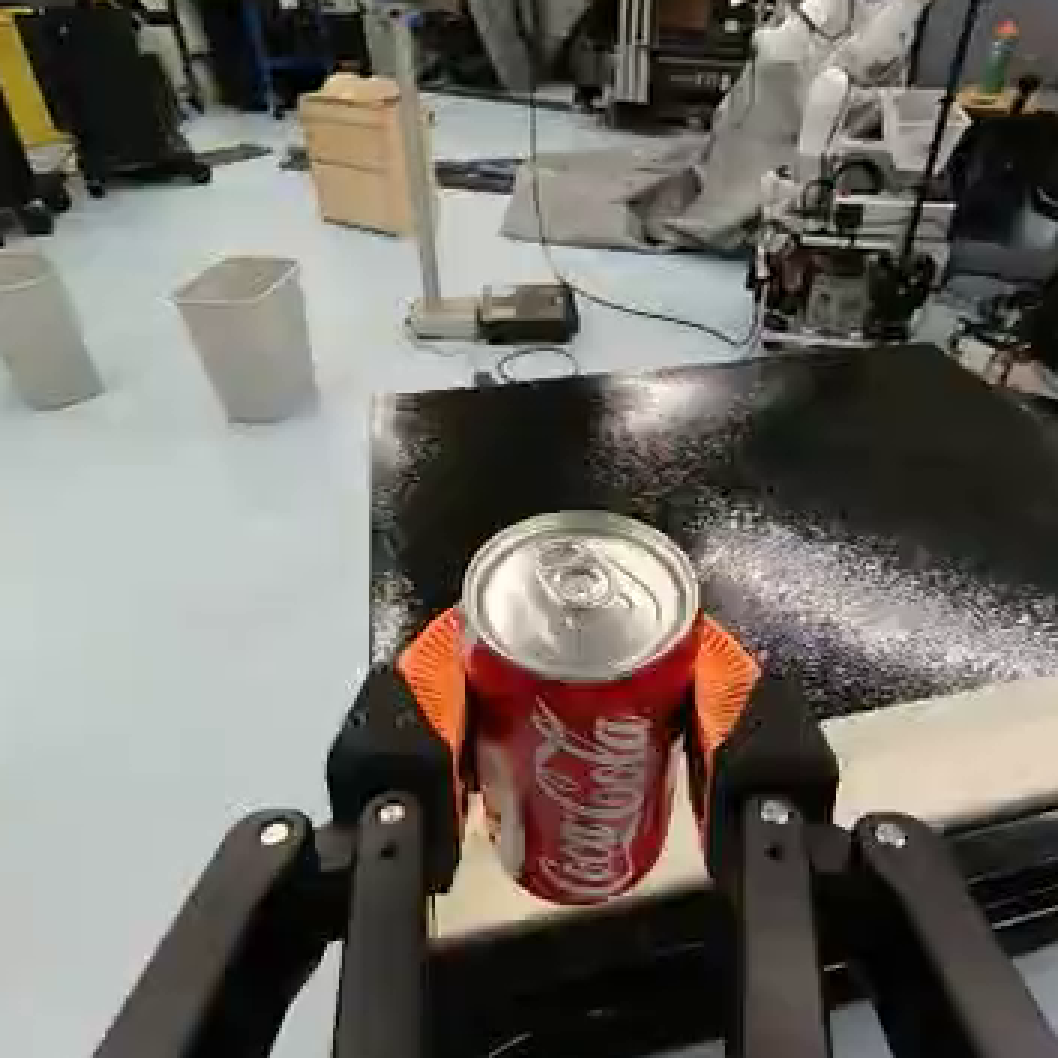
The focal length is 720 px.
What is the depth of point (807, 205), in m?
2.254
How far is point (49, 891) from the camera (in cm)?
98.4
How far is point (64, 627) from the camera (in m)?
1.394
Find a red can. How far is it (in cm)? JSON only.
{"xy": [576, 600], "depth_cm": 18.0}
